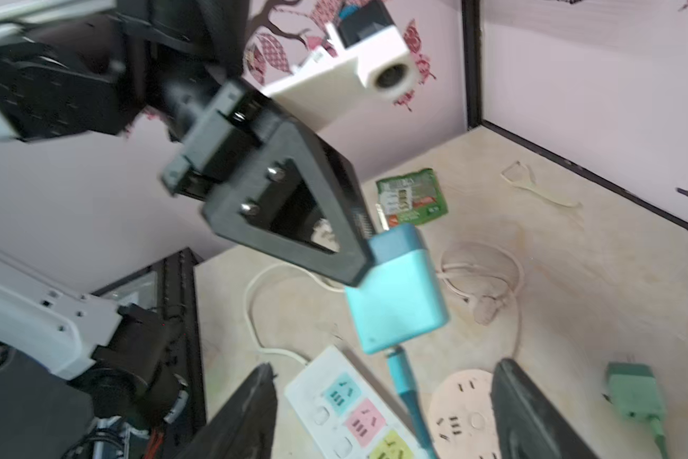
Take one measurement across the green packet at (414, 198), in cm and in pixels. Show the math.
True size ~ 12.9 cm
Edges: (377, 207), (441, 192)
Size in pixels = sqrt((441 - 377)**2 + (207 - 192)**2) = 66 px
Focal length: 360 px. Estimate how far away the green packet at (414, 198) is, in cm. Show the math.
Distance = focal length * true size / size in pixels = 360 * 12.9 / 66 = 70.4 cm
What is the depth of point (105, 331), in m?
0.370
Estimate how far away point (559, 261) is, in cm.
53.6
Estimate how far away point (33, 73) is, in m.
0.201
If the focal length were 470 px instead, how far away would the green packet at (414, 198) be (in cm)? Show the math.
Distance = focal length * true size / size in pixels = 470 * 12.9 / 66 = 91.9 cm
